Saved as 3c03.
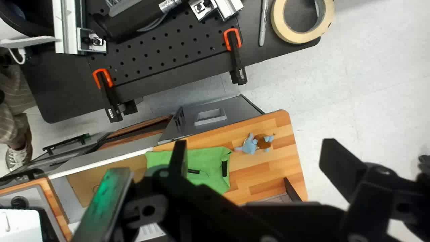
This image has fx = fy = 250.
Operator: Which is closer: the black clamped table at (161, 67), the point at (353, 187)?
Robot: the point at (353, 187)
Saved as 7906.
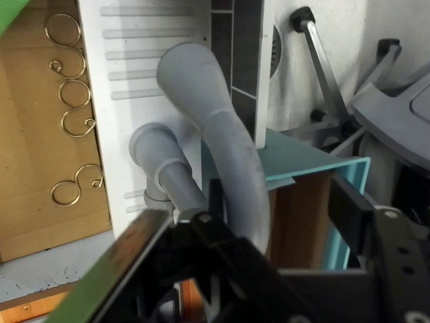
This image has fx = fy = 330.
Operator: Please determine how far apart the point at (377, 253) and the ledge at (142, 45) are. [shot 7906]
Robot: around 28.7 cm
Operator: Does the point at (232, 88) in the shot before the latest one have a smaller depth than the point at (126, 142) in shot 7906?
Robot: nope
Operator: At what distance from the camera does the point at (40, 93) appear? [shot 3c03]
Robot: around 53.1 cm
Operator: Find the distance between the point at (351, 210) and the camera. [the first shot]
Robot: around 8.3 cm
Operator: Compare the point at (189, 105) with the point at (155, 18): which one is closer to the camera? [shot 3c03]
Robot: the point at (155, 18)
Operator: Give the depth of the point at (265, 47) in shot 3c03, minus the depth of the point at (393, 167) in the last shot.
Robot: -24.0 cm
